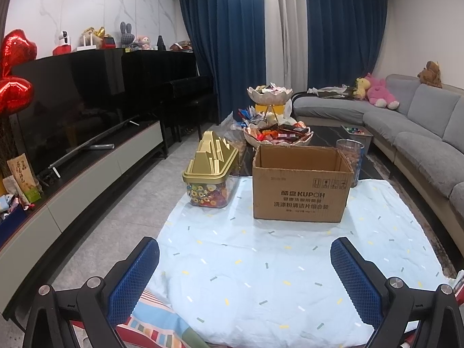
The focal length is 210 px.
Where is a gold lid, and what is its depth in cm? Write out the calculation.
Position in the image: (214, 159)
Edges: (195, 154), (229, 172)
Span in the image = √((229 − 195)² + (172 − 154)²) = 38 px
True span ≈ 10.6 cm
Depth = focal length × true span / span in the image = 210 × 10.6 / 38 = 58.6 cm
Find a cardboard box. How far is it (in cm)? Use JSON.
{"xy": [302, 183], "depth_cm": 45.8}
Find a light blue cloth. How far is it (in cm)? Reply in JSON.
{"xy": [250, 283], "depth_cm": 37.0}
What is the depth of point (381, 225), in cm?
46.7
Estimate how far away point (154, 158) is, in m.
1.875
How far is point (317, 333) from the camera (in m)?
0.263
